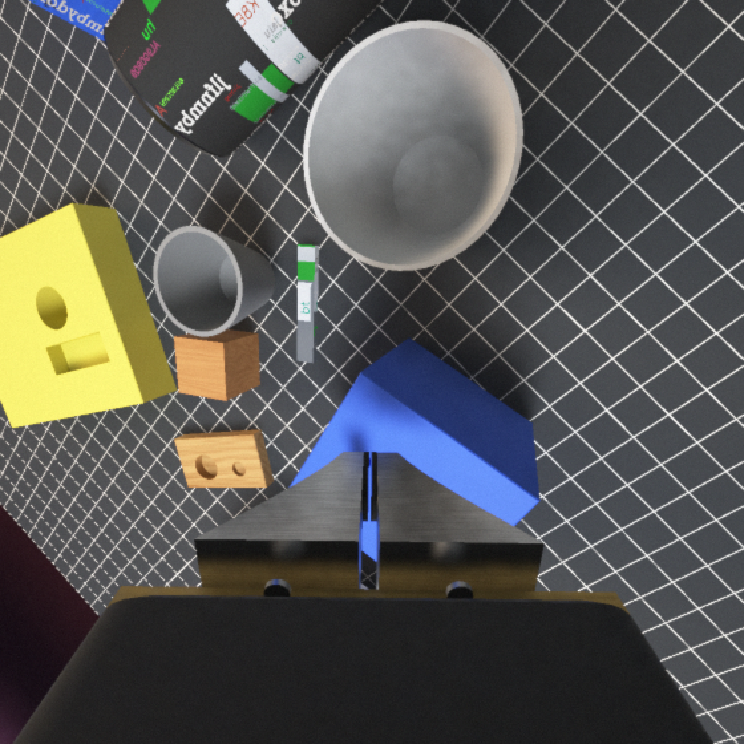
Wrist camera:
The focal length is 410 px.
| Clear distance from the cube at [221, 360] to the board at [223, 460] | 1.2 inches |
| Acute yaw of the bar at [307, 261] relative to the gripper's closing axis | 87 deg |
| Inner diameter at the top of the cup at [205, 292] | 1.9 inches |
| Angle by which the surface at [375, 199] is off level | 75 deg |
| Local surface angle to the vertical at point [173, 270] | 12 deg |
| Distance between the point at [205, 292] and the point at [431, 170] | 5.5 inches |
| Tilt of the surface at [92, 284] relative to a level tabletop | 1 deg |
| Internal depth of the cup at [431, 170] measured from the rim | 2.4 inches |
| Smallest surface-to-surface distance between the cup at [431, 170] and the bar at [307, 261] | 1.7 inches |
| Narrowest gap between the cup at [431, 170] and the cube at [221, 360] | 3.8 inches |
